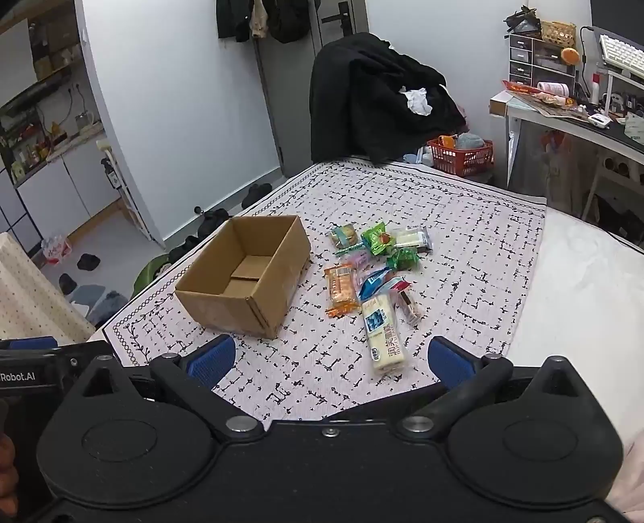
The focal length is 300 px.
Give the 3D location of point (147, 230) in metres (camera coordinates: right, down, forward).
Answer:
(-1.062, -0.202, 1.502)

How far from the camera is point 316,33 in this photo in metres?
1.078

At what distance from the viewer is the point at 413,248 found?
1.638ft

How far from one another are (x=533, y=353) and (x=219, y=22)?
176.7cm

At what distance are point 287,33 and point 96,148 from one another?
70.12 inches

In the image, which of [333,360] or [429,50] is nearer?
[333,360]

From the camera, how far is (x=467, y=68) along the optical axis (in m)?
0.808

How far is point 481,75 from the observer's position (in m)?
0.787

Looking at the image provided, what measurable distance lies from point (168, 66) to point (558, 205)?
1.699 m

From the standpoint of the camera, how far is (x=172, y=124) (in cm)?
120.3

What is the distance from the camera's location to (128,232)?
168.4 centimetres

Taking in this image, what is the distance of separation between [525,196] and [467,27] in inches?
25.96

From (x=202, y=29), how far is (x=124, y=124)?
2.053ft

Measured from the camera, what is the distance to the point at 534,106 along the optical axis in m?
0.463

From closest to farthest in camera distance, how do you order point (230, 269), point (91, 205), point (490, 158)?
point (230, 269) → point (490, 158) → point (91, 205)

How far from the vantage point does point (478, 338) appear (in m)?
0.364

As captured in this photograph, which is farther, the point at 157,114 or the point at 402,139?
the point at 157,114

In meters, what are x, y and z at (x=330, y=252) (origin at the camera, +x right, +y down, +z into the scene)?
(-0.001, -0.023, 0.553)

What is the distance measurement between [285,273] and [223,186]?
4.410 feet

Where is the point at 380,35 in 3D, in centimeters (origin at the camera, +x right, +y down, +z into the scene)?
(19.7, -91.6, 92.3)

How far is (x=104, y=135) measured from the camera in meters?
1.730

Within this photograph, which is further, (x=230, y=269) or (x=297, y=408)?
(x=230, y=269)

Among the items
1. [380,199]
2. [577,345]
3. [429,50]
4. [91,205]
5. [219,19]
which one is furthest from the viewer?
[91,205]
